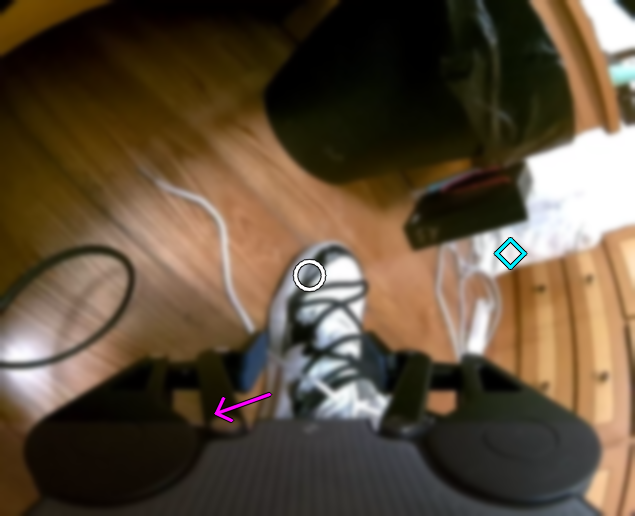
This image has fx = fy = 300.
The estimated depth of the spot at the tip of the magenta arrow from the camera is 6 centimeters.
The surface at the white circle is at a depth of 26 centimeters.
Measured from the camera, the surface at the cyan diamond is 77 centimeters away.
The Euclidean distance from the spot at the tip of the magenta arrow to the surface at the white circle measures 20 centimeters.
